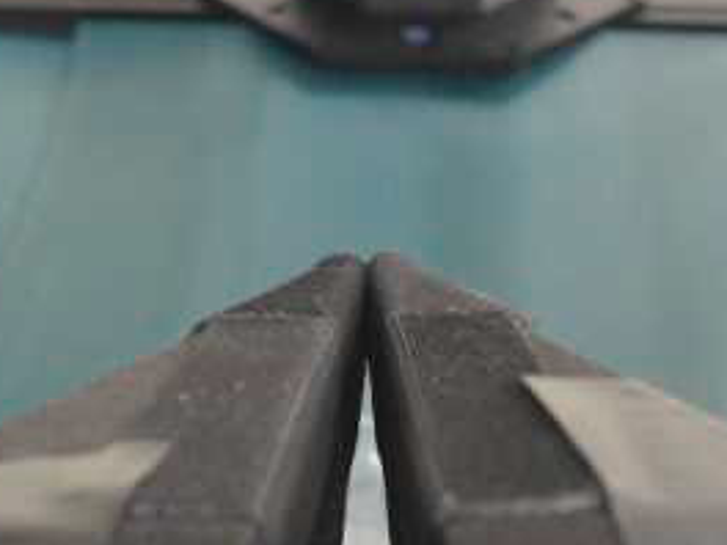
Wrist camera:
distance from camera to pixel [725, 218]? Round it. Reply in plain English. Answer: I'd say 64 cm.
Between pixel [703, 199] and pixel [397, 127], how far is it? Round it. Reply in plain English. Answer: That's roughly 13 cm.
Depth reading at pixel [61, 172]? Round it. Reply in plain English. Answer: About 67 cm from the camera.
Checking: how far is pixel [645, 94] from my camera right now? Round it. Reply in plain English. Answer: Roughly 72 cm from the viewpoint.
What's the distance to pixel [227, 28] from the camera position? Round it. Reply in plain English. Answer: Pixel [227, 28] sits about 77 cm away.
Pixel [692, 196]: more than 140 cm from the lens or not? True or false? Answer: false
